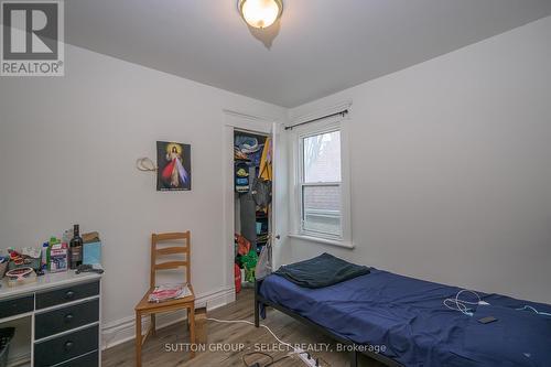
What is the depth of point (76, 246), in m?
1.843
